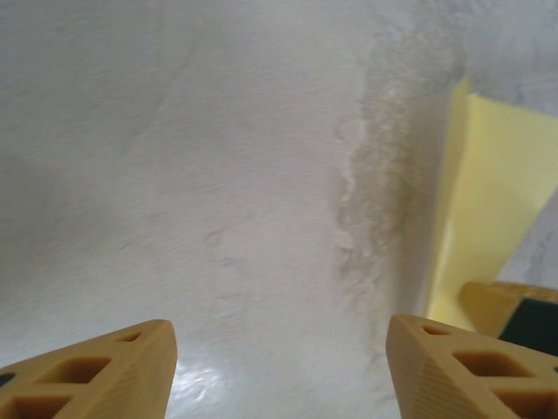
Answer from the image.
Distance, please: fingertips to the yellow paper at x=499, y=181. 18.9 cm
